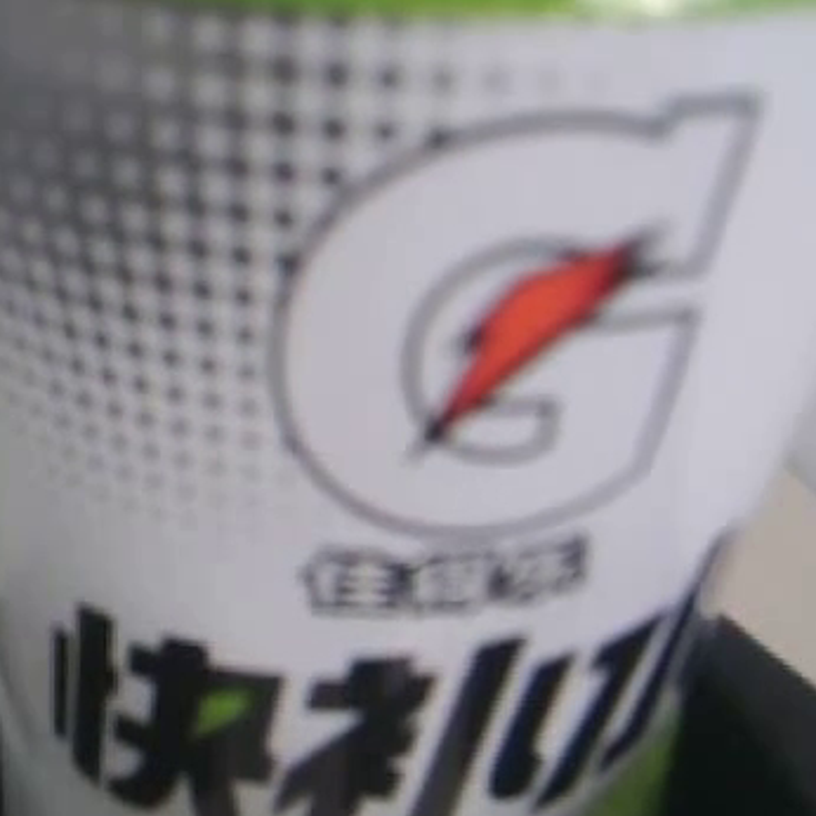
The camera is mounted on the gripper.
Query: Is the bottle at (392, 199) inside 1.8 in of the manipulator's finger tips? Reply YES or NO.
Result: NO
